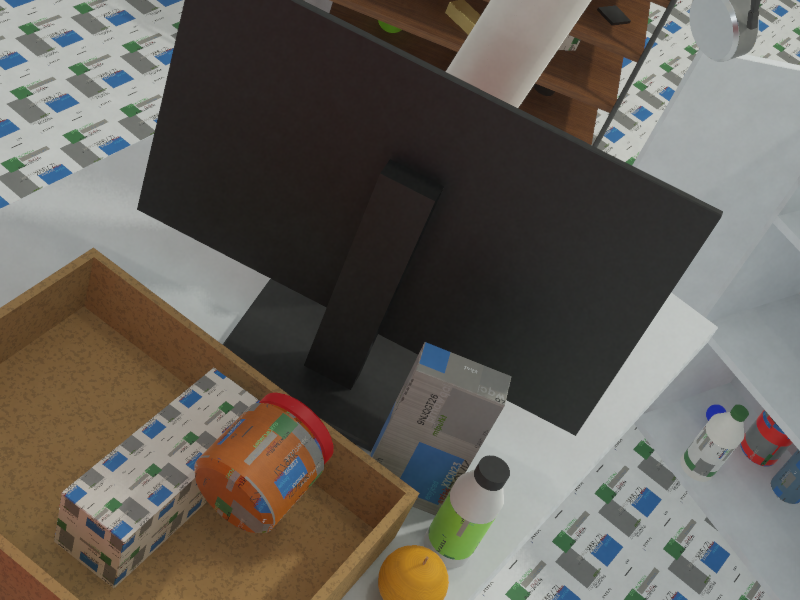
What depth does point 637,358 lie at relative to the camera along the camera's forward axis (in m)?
1.50

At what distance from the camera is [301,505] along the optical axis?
47.72 inches

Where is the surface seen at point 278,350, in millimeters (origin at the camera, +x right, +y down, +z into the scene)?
(-126, 52, 1327)

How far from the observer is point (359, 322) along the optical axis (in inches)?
49.53

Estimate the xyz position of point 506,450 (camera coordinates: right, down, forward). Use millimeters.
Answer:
(112, 158, 1343)

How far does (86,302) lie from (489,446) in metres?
0.44

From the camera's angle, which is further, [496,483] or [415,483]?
[415,483]

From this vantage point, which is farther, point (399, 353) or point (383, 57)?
point (399, 353)

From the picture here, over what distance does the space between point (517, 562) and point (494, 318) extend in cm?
103.0

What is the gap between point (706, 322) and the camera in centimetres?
159.0

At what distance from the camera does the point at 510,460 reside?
133.6 cm

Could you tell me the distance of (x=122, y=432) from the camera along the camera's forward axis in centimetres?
120.6

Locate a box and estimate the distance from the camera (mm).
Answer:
[147,481], 1090 mm

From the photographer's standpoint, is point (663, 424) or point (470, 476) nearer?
point (470, 476)

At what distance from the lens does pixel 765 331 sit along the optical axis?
232.4cm

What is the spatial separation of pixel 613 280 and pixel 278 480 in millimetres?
348

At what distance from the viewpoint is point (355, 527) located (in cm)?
121.4

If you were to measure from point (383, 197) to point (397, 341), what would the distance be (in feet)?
0.63
